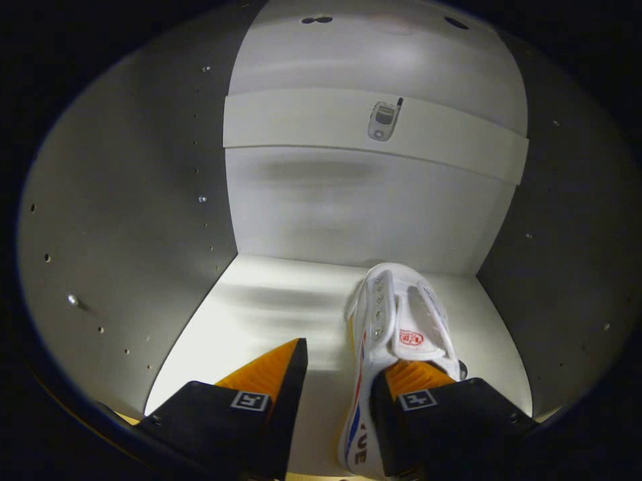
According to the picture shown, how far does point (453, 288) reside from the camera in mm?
228

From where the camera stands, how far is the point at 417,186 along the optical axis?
19.8 centimetres

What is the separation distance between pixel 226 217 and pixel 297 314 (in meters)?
0.150

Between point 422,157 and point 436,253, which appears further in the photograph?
point 436,253

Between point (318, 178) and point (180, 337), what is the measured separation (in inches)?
8.57

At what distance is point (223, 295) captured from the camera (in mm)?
204

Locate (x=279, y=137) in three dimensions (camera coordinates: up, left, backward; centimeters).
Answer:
(11.3, 4.1, -18.7)

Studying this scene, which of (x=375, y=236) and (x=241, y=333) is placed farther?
(x=375, y=236)

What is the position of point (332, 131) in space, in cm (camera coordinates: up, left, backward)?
(11.4, -0.8, -17.8)

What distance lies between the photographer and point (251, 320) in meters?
0.178

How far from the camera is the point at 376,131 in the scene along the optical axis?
0.565 feet

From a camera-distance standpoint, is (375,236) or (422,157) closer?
(422,157)

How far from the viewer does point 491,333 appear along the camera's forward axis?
156 millimetres

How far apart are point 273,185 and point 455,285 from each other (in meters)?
0.253

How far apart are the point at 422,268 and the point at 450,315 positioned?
86 mm

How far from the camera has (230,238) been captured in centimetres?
25.5

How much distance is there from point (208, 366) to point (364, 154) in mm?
247

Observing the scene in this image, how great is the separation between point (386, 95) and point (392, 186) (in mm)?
105

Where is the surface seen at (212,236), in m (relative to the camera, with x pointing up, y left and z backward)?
(0.006, 0.117, -0.217)

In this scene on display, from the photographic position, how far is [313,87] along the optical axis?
15.2cm

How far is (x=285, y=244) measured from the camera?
25.9cm
